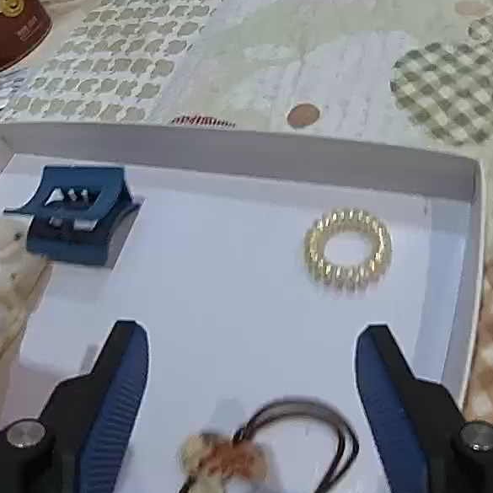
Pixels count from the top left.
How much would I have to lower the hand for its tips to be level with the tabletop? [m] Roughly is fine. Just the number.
0.09

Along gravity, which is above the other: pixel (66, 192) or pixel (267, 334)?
pixel (66, 192)

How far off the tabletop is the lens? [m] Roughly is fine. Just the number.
0.21

